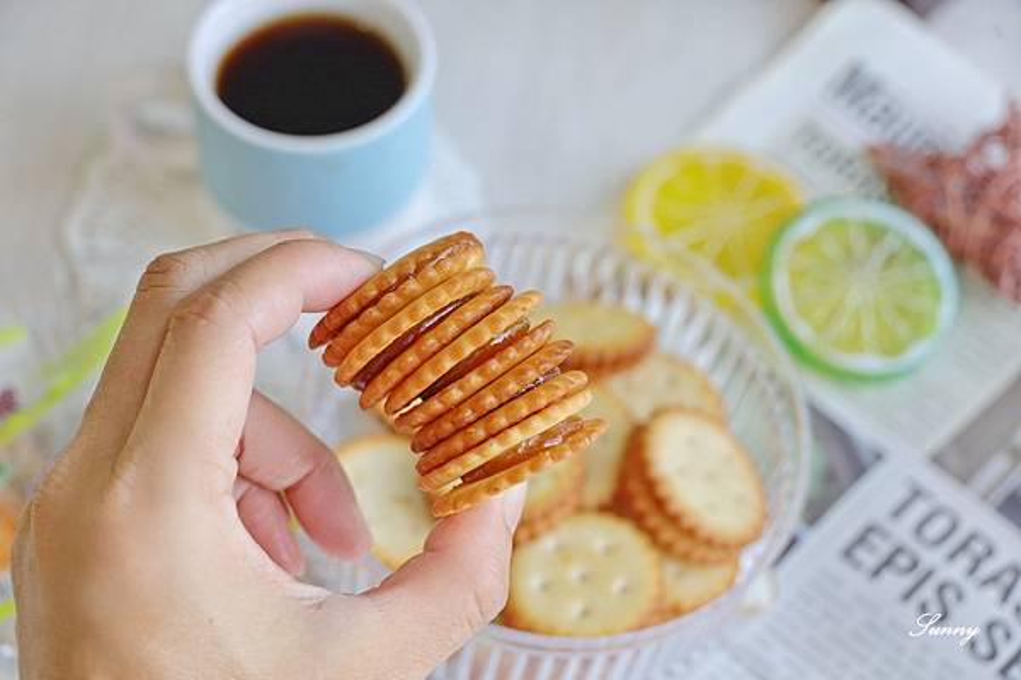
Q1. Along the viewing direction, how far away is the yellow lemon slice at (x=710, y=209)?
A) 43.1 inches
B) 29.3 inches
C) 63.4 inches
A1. B

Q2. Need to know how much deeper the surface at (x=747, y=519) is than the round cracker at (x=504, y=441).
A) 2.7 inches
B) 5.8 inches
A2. B

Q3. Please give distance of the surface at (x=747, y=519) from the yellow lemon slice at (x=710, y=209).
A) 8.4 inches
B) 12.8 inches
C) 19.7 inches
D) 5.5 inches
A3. D

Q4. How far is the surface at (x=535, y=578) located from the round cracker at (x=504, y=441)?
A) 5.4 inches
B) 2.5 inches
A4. A

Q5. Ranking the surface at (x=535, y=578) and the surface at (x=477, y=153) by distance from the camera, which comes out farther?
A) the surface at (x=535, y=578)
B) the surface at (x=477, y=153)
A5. B

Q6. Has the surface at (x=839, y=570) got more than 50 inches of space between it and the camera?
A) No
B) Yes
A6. A

